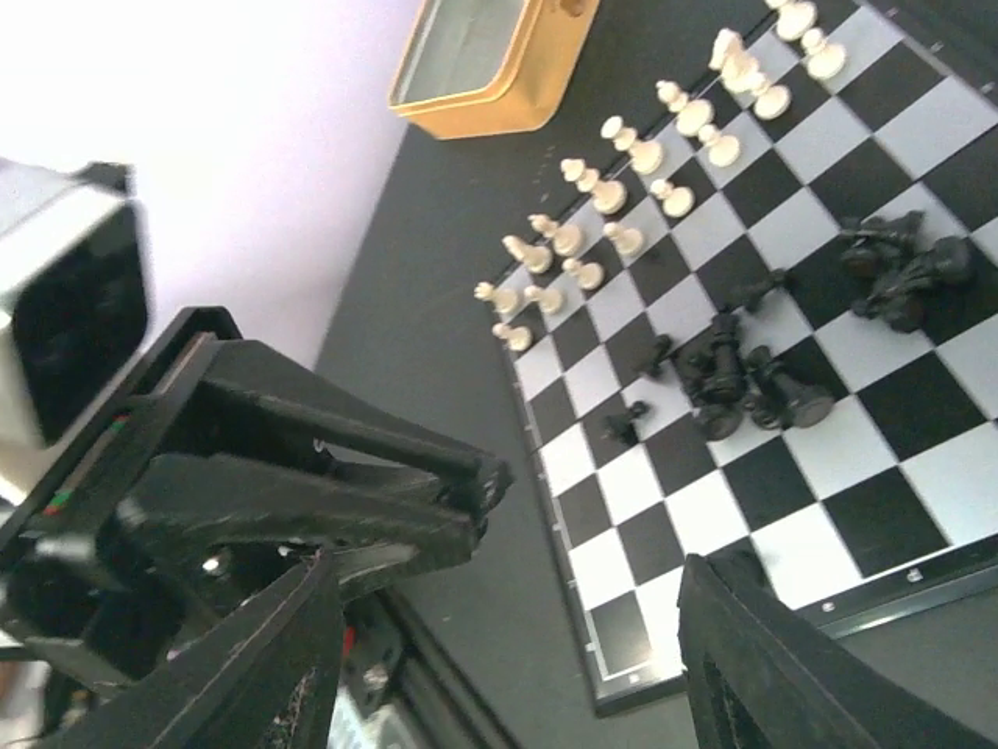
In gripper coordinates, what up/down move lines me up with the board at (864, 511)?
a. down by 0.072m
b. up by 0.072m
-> a
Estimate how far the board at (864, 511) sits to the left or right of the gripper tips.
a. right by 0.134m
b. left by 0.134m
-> a
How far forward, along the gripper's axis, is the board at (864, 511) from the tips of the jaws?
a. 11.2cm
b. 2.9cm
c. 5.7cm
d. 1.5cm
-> a
